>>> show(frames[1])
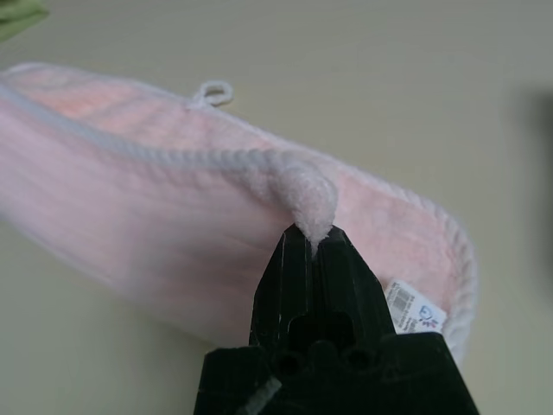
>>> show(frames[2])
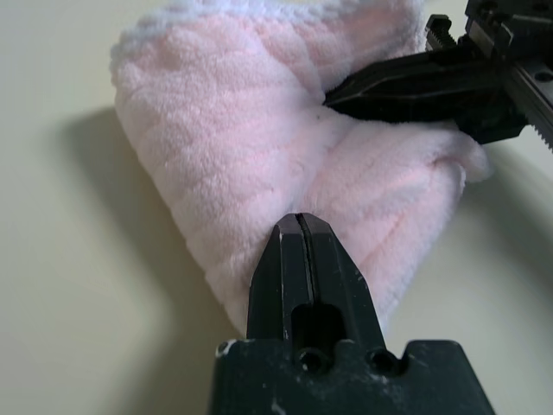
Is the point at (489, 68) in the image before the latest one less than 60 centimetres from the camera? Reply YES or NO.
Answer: YES.
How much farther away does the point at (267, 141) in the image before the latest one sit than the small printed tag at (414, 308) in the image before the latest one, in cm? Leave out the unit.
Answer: 7
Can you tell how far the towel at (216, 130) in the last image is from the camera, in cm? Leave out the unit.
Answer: 13
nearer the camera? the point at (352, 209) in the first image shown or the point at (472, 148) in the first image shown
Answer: point at (352, 209) in the first image shown
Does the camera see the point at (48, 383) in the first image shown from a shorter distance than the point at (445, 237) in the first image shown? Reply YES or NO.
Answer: YES.
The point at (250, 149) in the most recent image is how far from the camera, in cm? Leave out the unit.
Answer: 13
